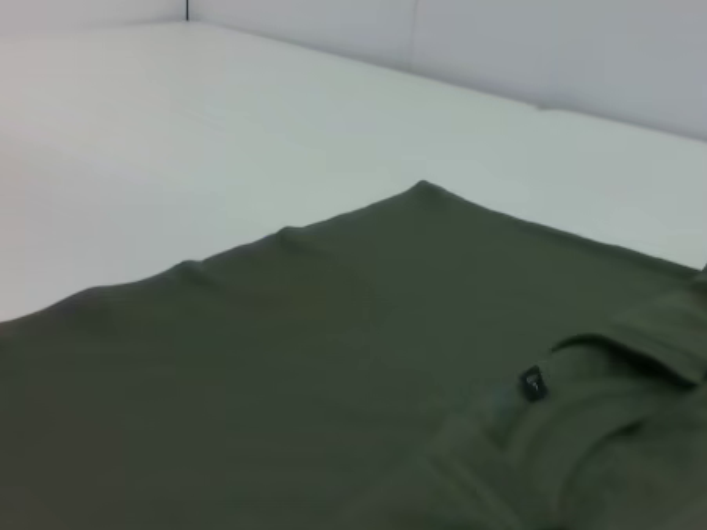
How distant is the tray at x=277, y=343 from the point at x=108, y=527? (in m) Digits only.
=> tray not found
The point at x=701, y=41 is how far from the camera? (in m) Digits only.
=> 0.949
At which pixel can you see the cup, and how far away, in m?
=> not visible
Is the distance from the camera to the shirt at x=215, y=417 smaller than the distance from the camera to the point at x=245, y=11? Reply YES or NO.
=> YES
